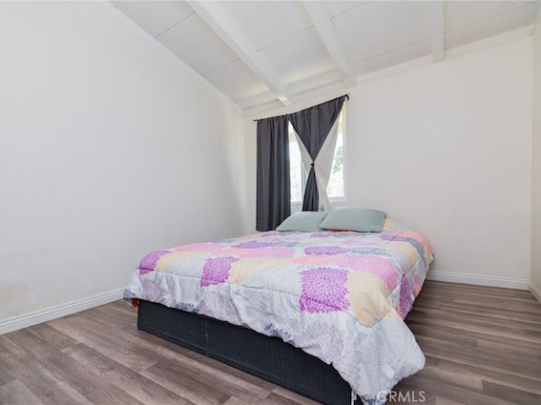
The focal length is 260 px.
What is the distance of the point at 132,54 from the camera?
2.80 meters

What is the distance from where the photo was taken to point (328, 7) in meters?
2.43

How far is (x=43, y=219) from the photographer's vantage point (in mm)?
2108

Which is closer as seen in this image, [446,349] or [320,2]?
[446,349]

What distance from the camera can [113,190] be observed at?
2.55 m

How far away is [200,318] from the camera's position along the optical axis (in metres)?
1.50

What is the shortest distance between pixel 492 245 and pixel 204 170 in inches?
133

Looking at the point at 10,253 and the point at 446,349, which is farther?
the point at 10,253

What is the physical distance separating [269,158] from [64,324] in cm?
288

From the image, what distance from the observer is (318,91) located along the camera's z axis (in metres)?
3.55

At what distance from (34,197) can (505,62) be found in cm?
430

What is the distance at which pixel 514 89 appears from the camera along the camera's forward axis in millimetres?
2368

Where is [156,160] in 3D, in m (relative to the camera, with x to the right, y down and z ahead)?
(-1.29, -0.48, 2.96)

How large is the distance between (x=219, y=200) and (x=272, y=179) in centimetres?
83

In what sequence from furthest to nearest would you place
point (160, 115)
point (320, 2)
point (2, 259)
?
point (160, 115) > point (320, 2) > point (2, 259)

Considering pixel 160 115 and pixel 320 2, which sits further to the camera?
pixel 160 115

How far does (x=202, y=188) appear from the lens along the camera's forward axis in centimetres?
353

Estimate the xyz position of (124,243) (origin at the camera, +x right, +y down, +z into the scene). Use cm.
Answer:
(-146, 41, 263)

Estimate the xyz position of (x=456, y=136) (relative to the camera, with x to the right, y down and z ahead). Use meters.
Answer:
(1.93, -0.68, 2.62)

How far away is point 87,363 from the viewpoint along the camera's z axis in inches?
56.9

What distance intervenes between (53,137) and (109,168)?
0.47 m

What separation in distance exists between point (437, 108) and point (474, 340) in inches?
89.5

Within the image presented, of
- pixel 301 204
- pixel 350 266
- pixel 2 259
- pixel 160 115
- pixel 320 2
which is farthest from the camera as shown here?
pixel 301 204
